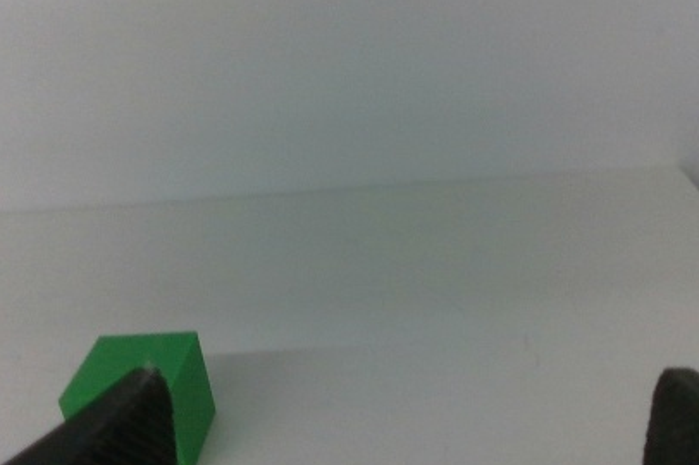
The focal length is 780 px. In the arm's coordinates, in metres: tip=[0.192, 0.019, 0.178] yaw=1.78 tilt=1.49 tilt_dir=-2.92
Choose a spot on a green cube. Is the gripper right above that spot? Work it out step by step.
Green cube: at (188, 391)
Going straight down, the gripper lands: below the picture
Offset right in the picture ≈ -0.104 m
Offset up in the picture ≈ 0.209 m
Picture right, in the arm's axes = (cos(yaw), sin(yaw)) = (cos(1.78), sin(1.78)) = (-0.208, 0.978)
Picture up, in the arm's axes = (-sin(yaw), cos(yaw)) = (-0.978, -0.208)
Move = offset right × picture right + offset up × picture up = -0.104 × (-0.208, 0.978) + 0.209 × (-0.978, -0.208) = (-0.183, -0.145) m
Goal = tip + move = (0.192, 0.019) + (-0.183, -0.145) = (0.009, -0.126) m
Length of the move = √((-0.183)² + (-0.145)²) = 0.233 m
Lined up (within 0.02 m)? 0.233 ≥ 0.02, so no
